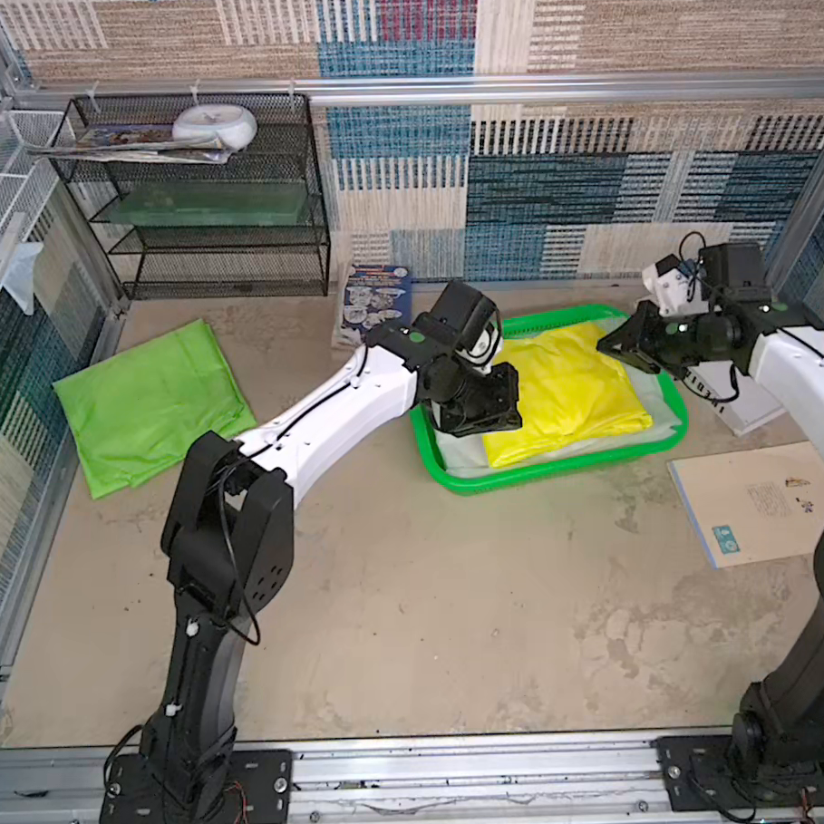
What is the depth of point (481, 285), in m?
1.261
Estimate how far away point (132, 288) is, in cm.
112.6
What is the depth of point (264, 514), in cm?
50.4
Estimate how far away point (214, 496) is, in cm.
56.5
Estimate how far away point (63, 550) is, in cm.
93.5
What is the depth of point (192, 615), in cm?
56.3
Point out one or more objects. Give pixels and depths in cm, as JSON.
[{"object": "white bowl on rack", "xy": [232, 126], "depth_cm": 90.1}, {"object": "black wire shelf rack", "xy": [208, 195], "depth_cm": 108.4}, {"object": "magazine on rack", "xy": [115, 142], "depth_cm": 93.9}]
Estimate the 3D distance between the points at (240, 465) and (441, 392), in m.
0.230
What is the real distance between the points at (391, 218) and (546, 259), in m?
0.293
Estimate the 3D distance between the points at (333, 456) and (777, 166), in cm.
90.3
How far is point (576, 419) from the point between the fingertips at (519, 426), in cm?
9.9
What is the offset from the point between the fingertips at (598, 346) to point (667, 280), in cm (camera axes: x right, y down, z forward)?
7.1, -8.1, -5.5
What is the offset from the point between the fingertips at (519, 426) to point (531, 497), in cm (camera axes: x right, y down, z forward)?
3.0, 10.9, 9.0
